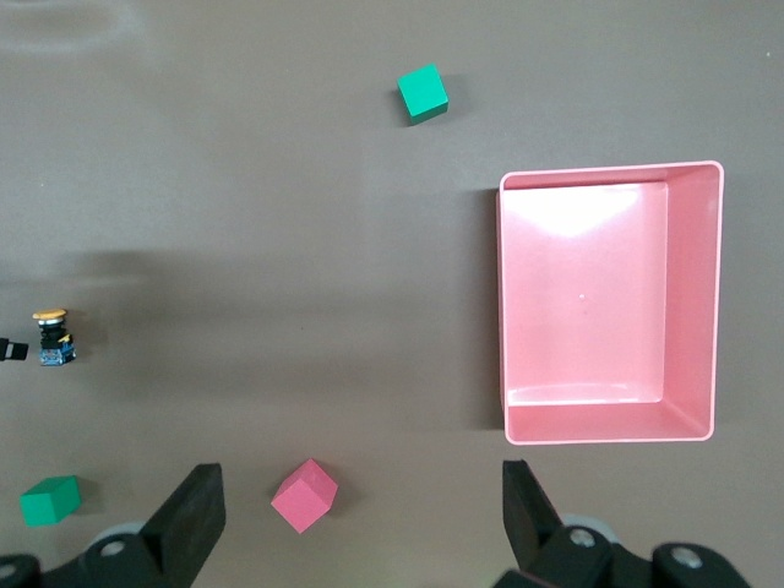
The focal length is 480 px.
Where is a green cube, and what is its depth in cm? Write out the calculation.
Location: (425, 98)
Edge pixels: (415, 71), (432, 117)
Size in pixels = sqrt((432 - 415)**2 + (117 - 71)**2) = 49 px
Physical size ~ 5.7 cm
Distance = focal length * physical size / size in pixels = 480 * 5.7 / 49 = 55.8 cm
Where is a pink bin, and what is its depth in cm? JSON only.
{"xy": [608, 250], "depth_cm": 62.7}
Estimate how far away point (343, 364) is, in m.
0.678
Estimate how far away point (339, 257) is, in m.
0.656
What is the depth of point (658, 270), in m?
0.626
